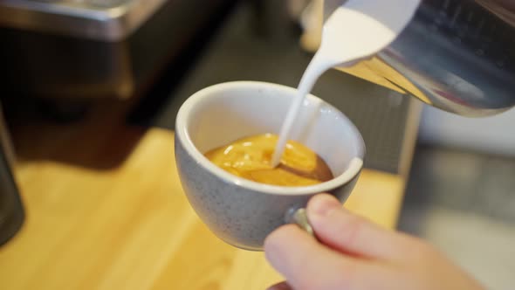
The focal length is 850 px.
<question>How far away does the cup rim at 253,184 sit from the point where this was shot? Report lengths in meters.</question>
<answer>about 0.386 m</answer>
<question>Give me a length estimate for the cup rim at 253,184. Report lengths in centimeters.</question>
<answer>about 9.0 cm</answer>
